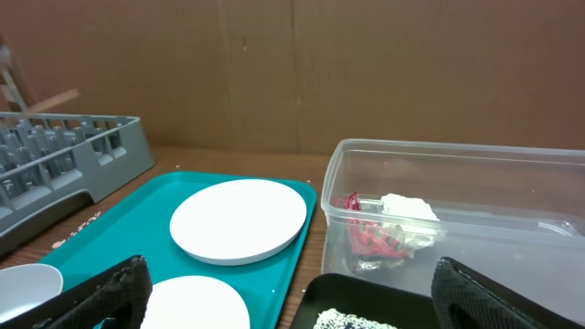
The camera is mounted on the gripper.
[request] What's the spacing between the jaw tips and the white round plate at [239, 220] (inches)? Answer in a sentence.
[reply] The distance separating the white round plate at [239, 220] from the fingertips is 13.2 inches.
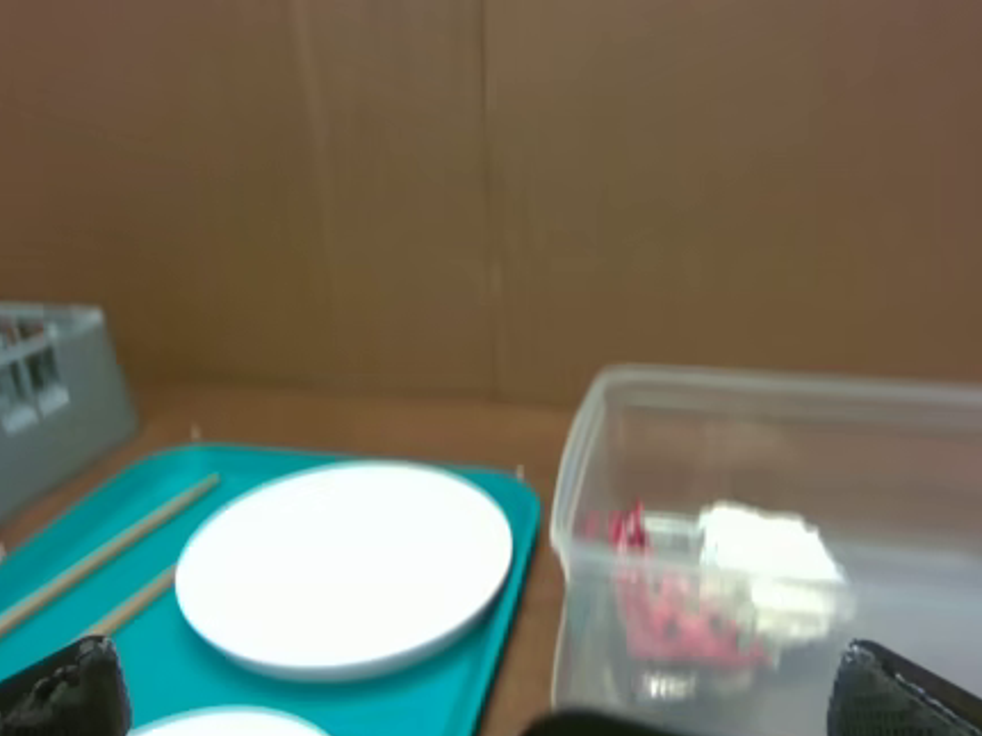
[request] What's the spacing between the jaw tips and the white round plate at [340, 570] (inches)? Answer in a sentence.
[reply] The distance separating the white round plate at [340, 570] from the fingertips is 13.5 inches.
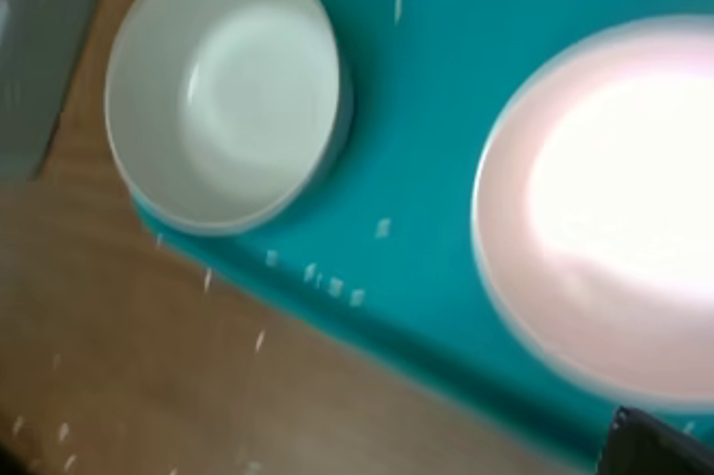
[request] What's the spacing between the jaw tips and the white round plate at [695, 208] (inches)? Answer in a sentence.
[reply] The distance separating the white round plate at [695, 208] from the fingertips is 8.5 inches.
